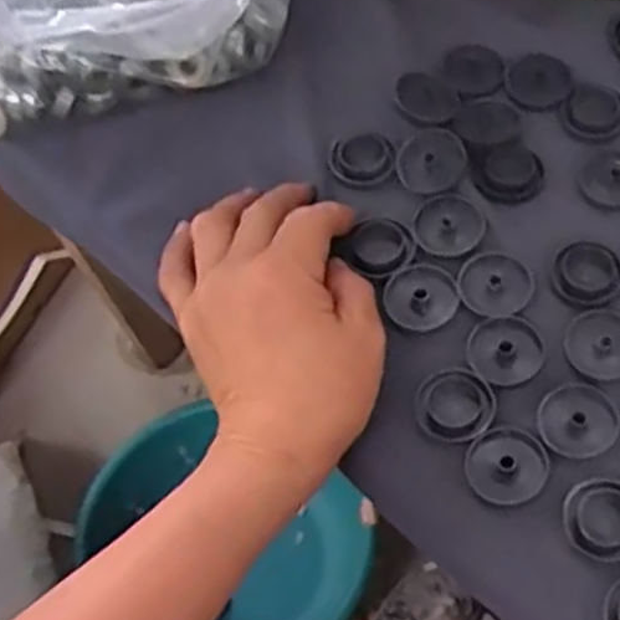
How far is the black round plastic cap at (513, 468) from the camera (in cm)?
37.8
